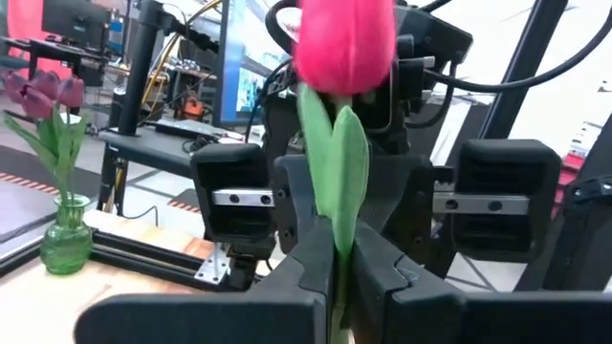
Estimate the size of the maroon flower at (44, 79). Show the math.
Actual size ≈ 3.8 cm
Endpoints: (35, 73), (58, 89)
Apparent size = √((58 - 35)² + (89 - 73)²) = 28 px
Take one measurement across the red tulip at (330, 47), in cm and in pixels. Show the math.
Actual size ≈ 3.4 cm
Endpoints: (295, 47), (395, 47)
Apparent size = 395 - 295 = 100 px
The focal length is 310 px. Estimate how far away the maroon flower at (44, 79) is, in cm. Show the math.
Depth = focal length · actual size / apparent size = 310 · 3.8 / 28 = 42.1 cm
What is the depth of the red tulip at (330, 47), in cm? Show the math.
Depth = focal length · actual size / apparent size = 310 · 3.4 / 100 = 10.5 cm
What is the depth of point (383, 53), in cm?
10.0
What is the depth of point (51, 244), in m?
0.521
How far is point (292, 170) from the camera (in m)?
0.157
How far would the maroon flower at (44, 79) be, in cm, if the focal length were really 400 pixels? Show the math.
Depth = focal length · actual size / apparent size = 400 · 3.8 / 28 = 54.3 cm
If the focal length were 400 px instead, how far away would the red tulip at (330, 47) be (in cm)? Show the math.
Depth = focal length · actual size / apparent size = 400 · 3.4 / 100 = 13.6 cm
